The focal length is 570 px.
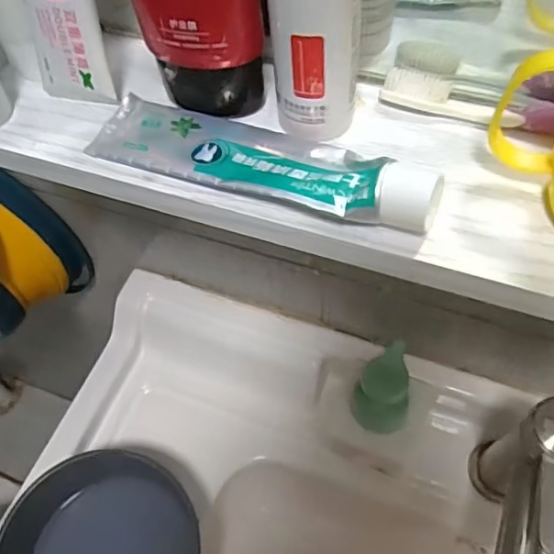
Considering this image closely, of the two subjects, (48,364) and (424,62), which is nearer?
(424,62)

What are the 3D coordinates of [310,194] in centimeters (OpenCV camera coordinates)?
(1.4, -3.4, 23.9)

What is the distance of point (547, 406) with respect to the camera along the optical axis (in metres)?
0.367

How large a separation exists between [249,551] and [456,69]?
0.468 m

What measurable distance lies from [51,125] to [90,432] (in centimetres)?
35.6

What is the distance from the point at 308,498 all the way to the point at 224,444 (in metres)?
0.096

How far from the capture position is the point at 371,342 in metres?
0.532

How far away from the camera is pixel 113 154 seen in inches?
10.78

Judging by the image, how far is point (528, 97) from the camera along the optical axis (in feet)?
0.897

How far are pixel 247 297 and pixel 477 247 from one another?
0.356 meters

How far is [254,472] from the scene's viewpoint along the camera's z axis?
0.539m

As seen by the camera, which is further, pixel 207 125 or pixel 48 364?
pixel 48 364

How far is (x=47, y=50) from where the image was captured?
0.914ft

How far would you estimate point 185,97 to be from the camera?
0.286 metres

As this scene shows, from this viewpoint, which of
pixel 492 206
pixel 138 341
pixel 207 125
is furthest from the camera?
pixel 138 341

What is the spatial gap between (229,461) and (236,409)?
0.163 ft

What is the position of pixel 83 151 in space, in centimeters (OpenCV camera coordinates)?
(-9.4, -6.1, 27.8)

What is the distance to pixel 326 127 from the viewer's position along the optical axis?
0.265 metres

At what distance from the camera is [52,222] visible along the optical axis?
0.585 m

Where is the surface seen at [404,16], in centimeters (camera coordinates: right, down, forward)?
(7.4, -15.0, 32.7)

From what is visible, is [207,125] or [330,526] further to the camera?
[330,526]

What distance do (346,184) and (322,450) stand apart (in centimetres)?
36.5

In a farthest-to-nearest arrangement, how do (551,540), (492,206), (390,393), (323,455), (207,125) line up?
1. (323,455)
2. (390,393)
3. (551,540)
4. (207,125)
5. (492,206)
